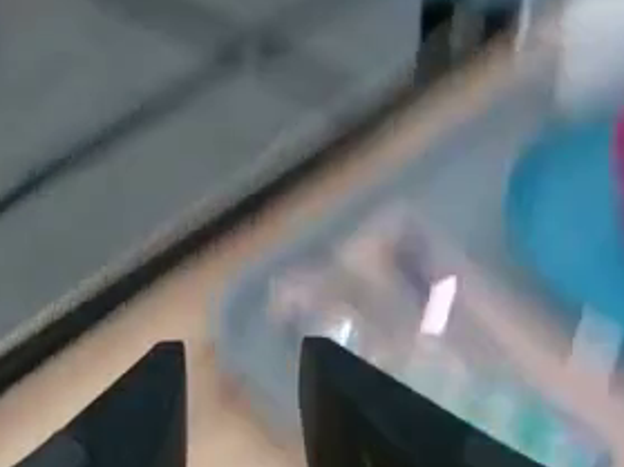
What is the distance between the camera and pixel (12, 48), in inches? 110.6 inches.
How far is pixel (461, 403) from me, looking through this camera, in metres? 0.437 metres.
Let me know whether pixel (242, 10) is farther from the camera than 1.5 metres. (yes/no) Yes.
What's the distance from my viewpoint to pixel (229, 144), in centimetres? 214.0 centimetres.
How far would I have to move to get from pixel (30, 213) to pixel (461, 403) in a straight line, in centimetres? 189.0 centimetres.
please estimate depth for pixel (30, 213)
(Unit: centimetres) 207.4 centimetres.
